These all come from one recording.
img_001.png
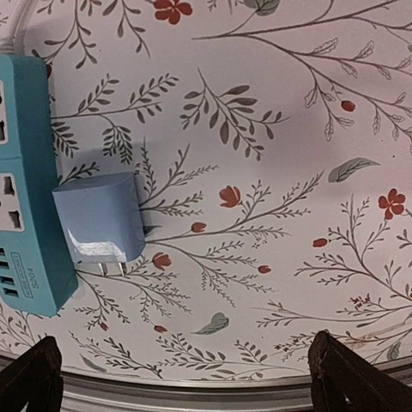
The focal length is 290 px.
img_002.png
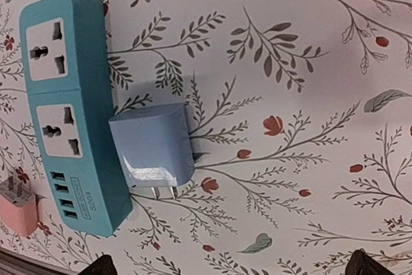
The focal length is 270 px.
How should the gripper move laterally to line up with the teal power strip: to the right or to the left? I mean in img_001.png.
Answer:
Left.
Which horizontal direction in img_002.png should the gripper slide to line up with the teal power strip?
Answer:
Left.
